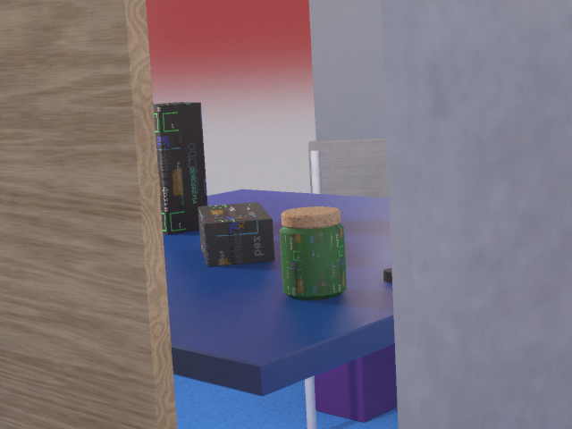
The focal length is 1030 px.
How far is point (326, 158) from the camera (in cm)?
331.8
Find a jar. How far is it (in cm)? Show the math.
Position in the image: (313, 253)
Edge pixels: (310, 206), (315, 299)
Span in pixels = √((315 - 310)² + (299 - 206)²) = 93 px
Actual span ≈ 10.4 cm
Depth = focal length · actual span / span in pixels = 1030 · 10.4 / 93 = 115.2 cm
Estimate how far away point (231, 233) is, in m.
1.345
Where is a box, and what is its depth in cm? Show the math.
Position in the image: (180, 164)
Edge pixels: (176, 102), (186, 231)
Span in pixels = √((186 - 176)² + (231 - 102)²) = 129 px
Actual span ≈ 20.3 cm
Depth = focal length · actual span / span in pixels = 1030 · 20.3 / 129 = 162.1 cm
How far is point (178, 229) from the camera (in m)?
1.622
